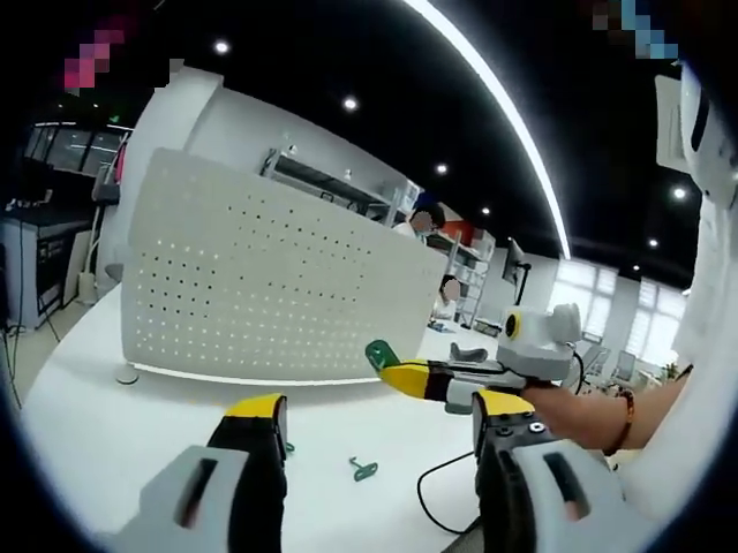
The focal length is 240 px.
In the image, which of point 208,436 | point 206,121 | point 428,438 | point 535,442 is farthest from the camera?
point 206,121

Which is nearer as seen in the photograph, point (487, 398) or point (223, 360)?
point (487, 398)

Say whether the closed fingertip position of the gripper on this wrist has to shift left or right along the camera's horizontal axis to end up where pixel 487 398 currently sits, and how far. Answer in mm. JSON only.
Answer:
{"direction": "right", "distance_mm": 53}

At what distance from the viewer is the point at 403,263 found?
561 millimetres

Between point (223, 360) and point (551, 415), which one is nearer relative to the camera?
point (551, 415)

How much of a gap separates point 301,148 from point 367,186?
111.1cm

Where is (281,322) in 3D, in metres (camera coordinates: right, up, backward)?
(-0.171, -0.073, -0.419)

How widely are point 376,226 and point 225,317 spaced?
340 millimetres

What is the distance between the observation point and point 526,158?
99.28 inches

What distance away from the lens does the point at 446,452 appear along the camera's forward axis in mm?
358

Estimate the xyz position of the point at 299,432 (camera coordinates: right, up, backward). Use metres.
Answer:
(-0.122, -0.241, -0.323)

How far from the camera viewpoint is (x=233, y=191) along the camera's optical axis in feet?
1.035

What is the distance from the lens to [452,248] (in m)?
3.797

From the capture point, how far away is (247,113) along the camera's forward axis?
6.686 ft

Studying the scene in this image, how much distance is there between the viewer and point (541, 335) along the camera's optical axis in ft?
0.557

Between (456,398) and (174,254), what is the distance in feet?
1.353

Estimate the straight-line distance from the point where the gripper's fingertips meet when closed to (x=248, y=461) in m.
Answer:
0.081

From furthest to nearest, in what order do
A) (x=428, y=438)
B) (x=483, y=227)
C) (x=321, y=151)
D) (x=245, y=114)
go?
(x=483, y=227) → (x=321, y=151) → (x=245, y=114) → (x=428, y=438)

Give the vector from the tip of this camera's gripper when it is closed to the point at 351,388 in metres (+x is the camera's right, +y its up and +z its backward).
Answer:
(-0.054, -0.198, -0.403)

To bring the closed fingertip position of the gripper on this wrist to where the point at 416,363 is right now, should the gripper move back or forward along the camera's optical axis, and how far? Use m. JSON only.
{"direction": "forward", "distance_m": 0.097}

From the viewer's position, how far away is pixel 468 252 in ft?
14.616

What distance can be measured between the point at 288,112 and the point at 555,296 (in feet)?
21.053

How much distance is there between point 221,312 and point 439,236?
12.226ft

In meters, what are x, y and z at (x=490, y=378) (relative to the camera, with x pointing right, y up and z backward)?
(0.098, -0.082, -0.179)

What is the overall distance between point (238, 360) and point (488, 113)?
299.5 cm

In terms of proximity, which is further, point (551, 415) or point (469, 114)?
point (469, 114)

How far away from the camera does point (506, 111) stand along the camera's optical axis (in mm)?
1393
